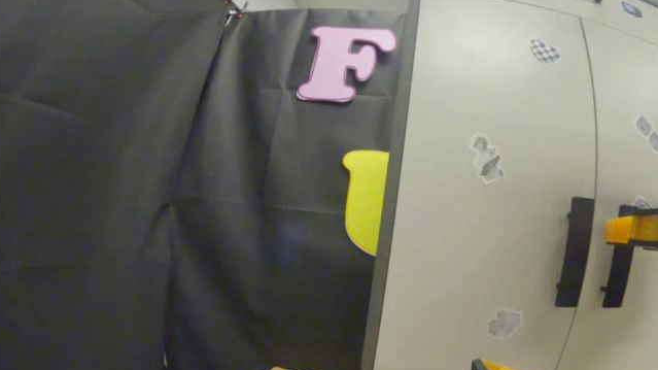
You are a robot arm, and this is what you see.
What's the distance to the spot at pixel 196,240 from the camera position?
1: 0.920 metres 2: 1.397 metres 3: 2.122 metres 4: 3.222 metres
1
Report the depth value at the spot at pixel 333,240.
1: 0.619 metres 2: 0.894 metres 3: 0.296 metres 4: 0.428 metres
2
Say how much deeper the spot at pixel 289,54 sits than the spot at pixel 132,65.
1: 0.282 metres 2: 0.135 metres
1
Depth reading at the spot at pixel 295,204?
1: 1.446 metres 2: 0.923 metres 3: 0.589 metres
2
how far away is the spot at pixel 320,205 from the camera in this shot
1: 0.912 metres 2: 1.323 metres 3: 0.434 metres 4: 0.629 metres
1
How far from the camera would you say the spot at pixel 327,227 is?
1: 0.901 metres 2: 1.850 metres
1
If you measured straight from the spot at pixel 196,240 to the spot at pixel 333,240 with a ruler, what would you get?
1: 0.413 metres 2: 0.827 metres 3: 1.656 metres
1
